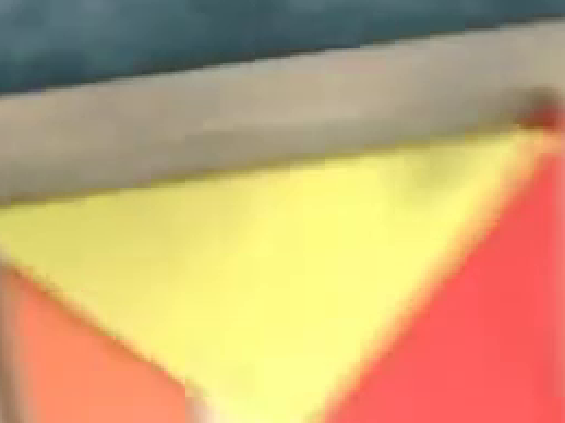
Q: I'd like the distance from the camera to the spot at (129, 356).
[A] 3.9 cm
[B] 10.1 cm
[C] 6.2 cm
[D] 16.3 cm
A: D
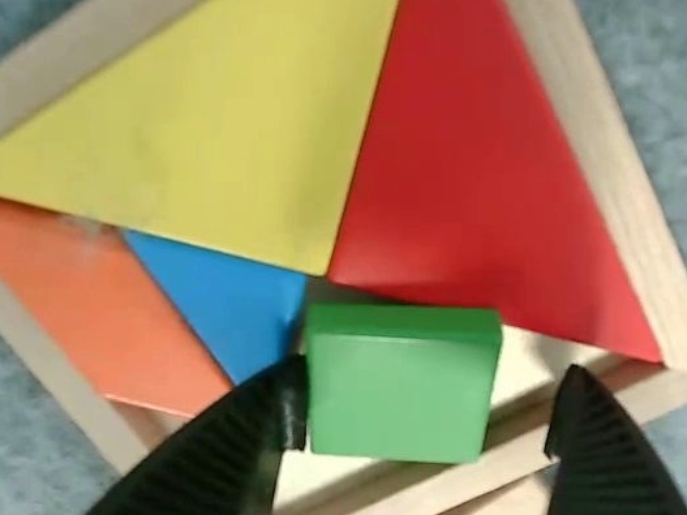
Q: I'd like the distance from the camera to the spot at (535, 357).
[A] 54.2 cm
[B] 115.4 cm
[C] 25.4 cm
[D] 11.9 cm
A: D
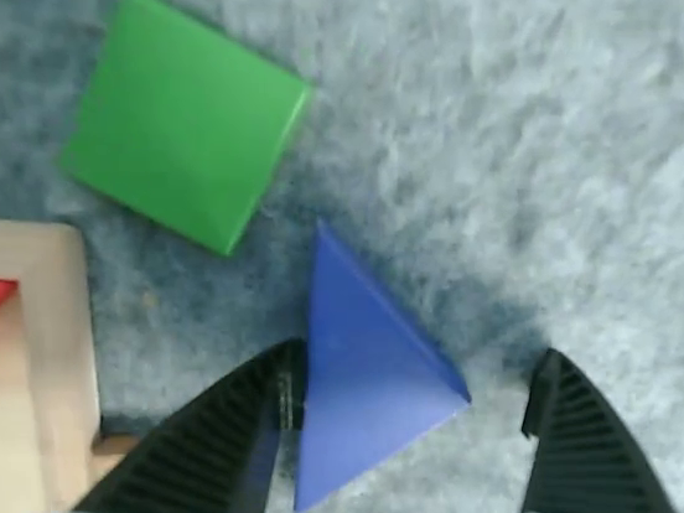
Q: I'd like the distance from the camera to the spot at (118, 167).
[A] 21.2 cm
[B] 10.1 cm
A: B
